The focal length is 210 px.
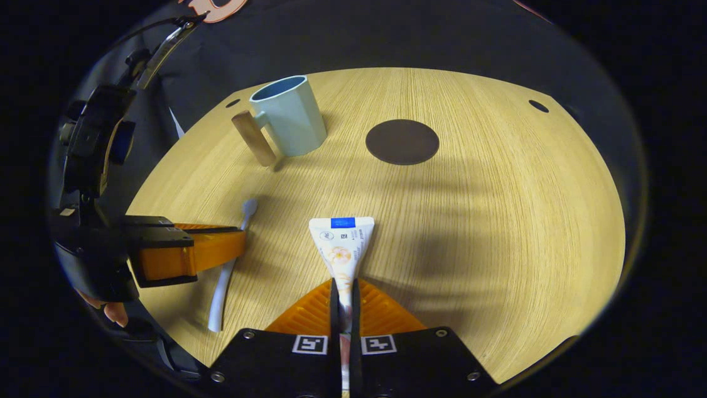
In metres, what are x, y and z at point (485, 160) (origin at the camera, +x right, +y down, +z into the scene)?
(0.152, -0.050, 0.189)

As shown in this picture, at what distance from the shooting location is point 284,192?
0.213m

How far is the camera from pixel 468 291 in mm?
123

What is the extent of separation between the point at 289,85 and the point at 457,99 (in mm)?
268

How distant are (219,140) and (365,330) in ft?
1.439

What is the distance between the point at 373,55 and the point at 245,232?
20.33 inches

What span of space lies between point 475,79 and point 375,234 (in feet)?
1.518

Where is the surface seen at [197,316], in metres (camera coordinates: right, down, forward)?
(-0.175, 0.155, 0.135)

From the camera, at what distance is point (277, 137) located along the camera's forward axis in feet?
0.711

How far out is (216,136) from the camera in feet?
1.155

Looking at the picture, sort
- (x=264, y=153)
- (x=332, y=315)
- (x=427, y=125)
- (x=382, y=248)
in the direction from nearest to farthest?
(x=332, y=315) < (x=382, y=248) < (x=264, y=153) < (x=427, y=125)

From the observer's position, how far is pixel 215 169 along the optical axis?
274 millimetres

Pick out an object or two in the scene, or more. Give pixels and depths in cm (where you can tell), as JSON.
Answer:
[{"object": "white toothpaste tube", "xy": [342, 244], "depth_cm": 14.4}, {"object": "toothbrush", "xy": [227, 266]}, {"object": "dark round coaster", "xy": [402, 142], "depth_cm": 22.4}, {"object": "cup", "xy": [290, 116], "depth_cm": 19.3}]

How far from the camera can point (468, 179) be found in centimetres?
18.0

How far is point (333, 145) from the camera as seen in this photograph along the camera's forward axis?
243 millimetres

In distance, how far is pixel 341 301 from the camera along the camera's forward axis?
0.112 meters

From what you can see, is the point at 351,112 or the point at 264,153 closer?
the point at 264,153

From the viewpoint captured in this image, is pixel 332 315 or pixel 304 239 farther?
pixel 304 239
